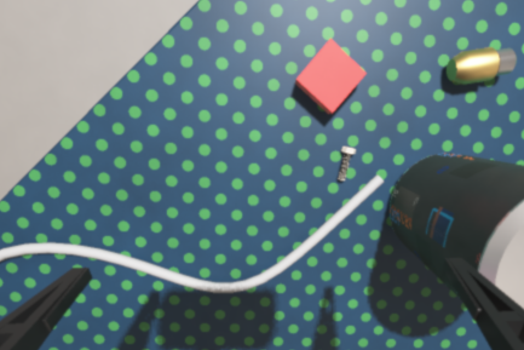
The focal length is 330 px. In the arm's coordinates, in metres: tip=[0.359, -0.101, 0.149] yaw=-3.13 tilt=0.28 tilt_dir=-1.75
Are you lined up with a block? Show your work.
Block: at (329, 76)
Where the gripper would land: (272, 188)
Offset right in the picture ≈ 0.037 m
Offset up in the picture ≈ 0.069 m
Picture right, in the arm's axes = (cos(yaw), sin(yaw)) = (cos(-3.13), sin(-3.13)) = (-1.000, -0.012)
Picture up, in the arm's axes = (-sin(yaw), cos(yaw)) = (0.012, -1.000)
Move = offset right × picture right + offset up × picture up = 0.037 × (-1.000, -0.012) + 0.069 × (0.012, -1.000) = (-0.036, -0.069) m
New position = tip + move = (0.359, -0.101) + (-0.036, -0.069) = (0.323, -0.170) m
Distance to move = √((-0.036)² + (-0.069)²) = 0.078 m
Lined up (within 0.02 m)? 0.078 ≥ 0.02, so no
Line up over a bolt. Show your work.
Bolt: at (345, 161)
Where the gripper would land: (272, 188)
Offset right in the picture ≈ 0.048 m
Offset up in the picture ≈ 0.017 m
Picture right, in the arm's axes = (cos(yaw), sin(yaw)) = (cos(-3.13), sin(-3.13)) = (-1.000, -0.012)
Picture up, in the arm's axes = (-sin(yaw), cos(yaw)) = (0.012, -1.000)
Move = offset right × picture right + offset up × picture up = 0.048 × (-1.000, -0.012) + 0.017 × (0.012, -1.000) = (-0.048, -0.018) m
New position = tip + move = (0.359, -0.101) + (-0.048, -0.018) = (0.311, -0.119) m
Distance to move = √((-0.048)² + (-0.018)²) = 0.051 m
Lined up before the move (within 0.02 m)? 0.051 ≥ 0.02, so no
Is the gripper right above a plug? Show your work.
Plug: at (481, 64)
Where the gripper would land: (272, 188)
Offset right in the picture ≈ 0.126 m
Offset up in the picture ≈ 0.074 m
Picture right, in the arm's axes = (cos(yaw), sin(yaw)) = (cos(-3.13), sin(-3.13)) = (-1.000, -0.012)
Picture up, in the arm's axes = (-sin(yaw), cos(yaw)) = (0.012, -1.000)
Move = offset right × picture right + offset up × picture up = 0.126 × (-1.000, -0.012) + 0.074 × (0.012, -1.000) = (-0.125, -0.076) m
New position = tip + move = (0.359, -0.101) + (-0.125, -0.076) = (0.234, -0.177) m
Distance to move = √((-0.125)² + (-0.076)²) = 0.146 m
Lined up (within 0.02 m)? 0.146 ≥ 0.02, so no
